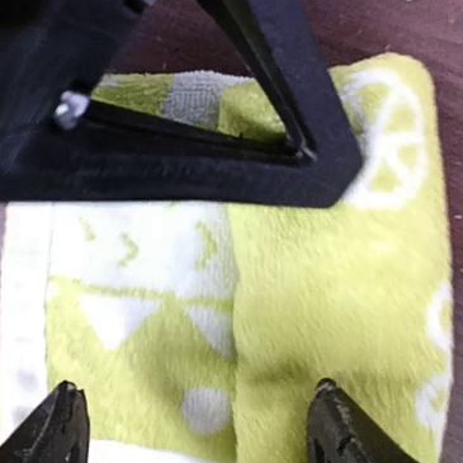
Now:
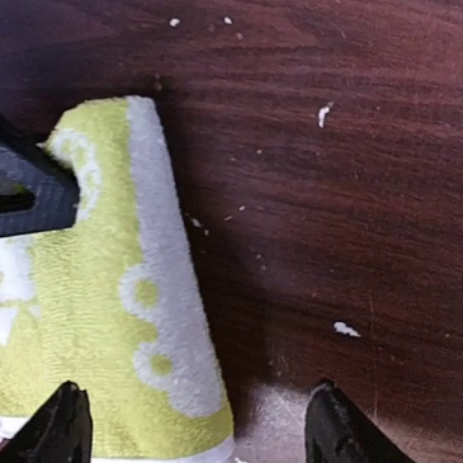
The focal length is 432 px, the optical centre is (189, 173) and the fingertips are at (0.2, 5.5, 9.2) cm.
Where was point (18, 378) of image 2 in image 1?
[118, 393]
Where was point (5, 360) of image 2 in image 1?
[104, 366]
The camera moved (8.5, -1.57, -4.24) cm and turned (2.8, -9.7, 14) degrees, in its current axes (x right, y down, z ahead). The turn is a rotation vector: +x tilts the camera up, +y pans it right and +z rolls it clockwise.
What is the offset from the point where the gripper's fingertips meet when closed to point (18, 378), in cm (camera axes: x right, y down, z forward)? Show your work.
In image 1: (118, 393)
Lens distortion: too large to triangulate
Depth ≈ 15.3 cm
Right of the camera ≈ -7.0 cm
Down from the camera ≈ 8.4 cm
Offset = (right, down, depth) − fingertips = (-7.0, 8.4, 15.3) − (0.2, 5.5, 9.2) = (-7.2, 2.9, 6.1) cm
Between the fingers? no
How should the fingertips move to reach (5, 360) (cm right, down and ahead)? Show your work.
In image 1: (104, 366)
Lens distortion: too large to triangulate
Depth ≈ 15.6 cm
Right of the camera ≈ -7.6 cm
Down from the camera ≈ 7.7 cm
Offset = (right, down, depth) − fingertips = (-7.6, 7.7, 15.6) − (0.2, 5.5, 9.2) = (-7.8, 2.2, 6.4) cm
Between the fingers? no
